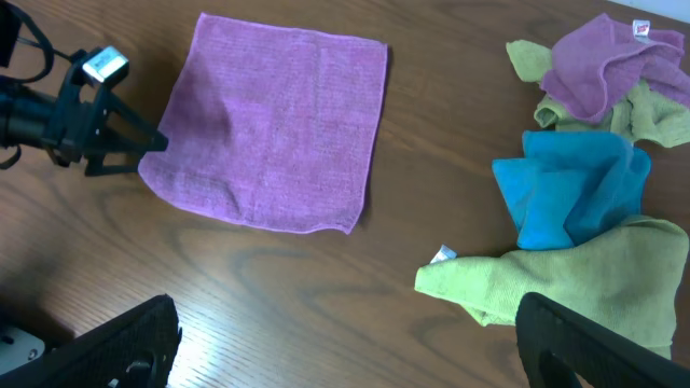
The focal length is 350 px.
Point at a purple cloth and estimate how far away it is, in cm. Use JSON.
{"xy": [270, 123], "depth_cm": 48.5}
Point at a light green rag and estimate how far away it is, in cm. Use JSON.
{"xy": [648, 118], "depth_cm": 41.6}
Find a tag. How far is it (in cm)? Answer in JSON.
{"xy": [446, 253], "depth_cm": 43.1}
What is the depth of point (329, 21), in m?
0.535
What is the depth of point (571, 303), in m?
0.366
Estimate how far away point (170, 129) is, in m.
0.486
